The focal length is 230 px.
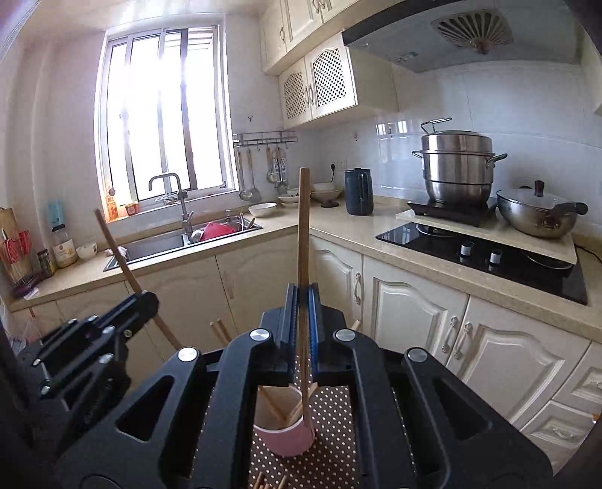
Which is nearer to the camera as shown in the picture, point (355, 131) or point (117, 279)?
point (117, 279)

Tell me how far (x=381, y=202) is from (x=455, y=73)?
0.901 meters

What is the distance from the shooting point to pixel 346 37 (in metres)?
0.631

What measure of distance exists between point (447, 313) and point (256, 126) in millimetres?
1521

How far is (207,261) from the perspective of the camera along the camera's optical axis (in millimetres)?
918

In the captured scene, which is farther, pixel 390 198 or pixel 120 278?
pixel 390 198

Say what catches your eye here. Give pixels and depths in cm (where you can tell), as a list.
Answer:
- steel steamer pot (457, 166): 59.5 cm
- dark kettle (359, 192): 111.3 cm
- wok (538, 213)
- hob (485, 256): 52.9 cm
- pink cup (284, 438)
- brown polka-dot table (339, 421): 28.4 cm

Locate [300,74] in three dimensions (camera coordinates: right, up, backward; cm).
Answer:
(-1.8, 98.9, -122.5)

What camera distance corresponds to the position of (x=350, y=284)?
2.973ft

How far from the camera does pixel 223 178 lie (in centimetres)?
152.4

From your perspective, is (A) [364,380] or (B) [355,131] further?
(B) [355,131]

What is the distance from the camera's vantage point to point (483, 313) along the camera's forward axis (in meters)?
0.425

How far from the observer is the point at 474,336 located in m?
0.451

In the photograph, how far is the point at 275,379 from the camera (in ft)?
0.216

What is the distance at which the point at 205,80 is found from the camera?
1289 mm

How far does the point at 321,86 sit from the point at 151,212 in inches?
49.46

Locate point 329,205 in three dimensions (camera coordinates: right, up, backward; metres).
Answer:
(0.163, 0.162, -1.422)

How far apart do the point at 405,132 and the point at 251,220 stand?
956 mm
